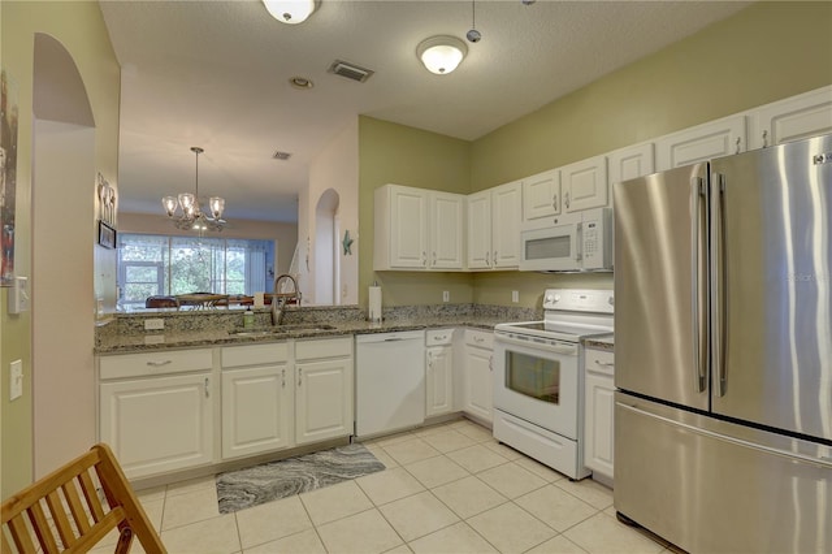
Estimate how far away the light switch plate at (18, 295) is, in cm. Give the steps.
Edges: (18, 275), (18, 314)
Real size ≈ 12.3 cm
Size in pixels = 314 - 275 = 39 px
Focal length ≈ 390 px
Depth = focal length × real size / size in pixels = 390 × 12.3 / 39 = 123.0 cm
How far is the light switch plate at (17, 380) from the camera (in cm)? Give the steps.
Edges: (16, 359), (15, 399)
Real size ≈ 12.6 cm
Size in pixels = √((16 - 15)² + (399 - 359)²) = 40 px
Depth = focal length × real size / size in pixels = 390 × 12.6 / 40 = 122.8 cm
